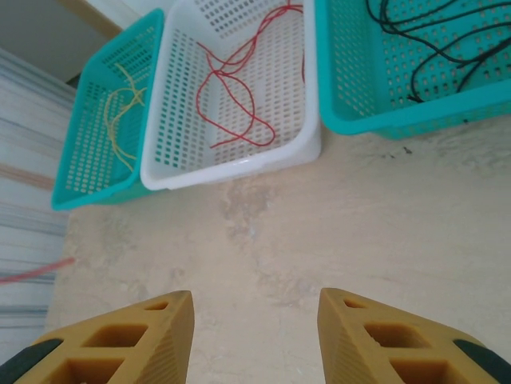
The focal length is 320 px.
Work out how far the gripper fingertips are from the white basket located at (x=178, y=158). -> 40.7 centimeters.
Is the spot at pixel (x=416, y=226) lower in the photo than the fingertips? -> No.
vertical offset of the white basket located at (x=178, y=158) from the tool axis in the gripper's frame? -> Down by 9.8 centimeters.
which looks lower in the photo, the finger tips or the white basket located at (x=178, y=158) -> The finger tips.
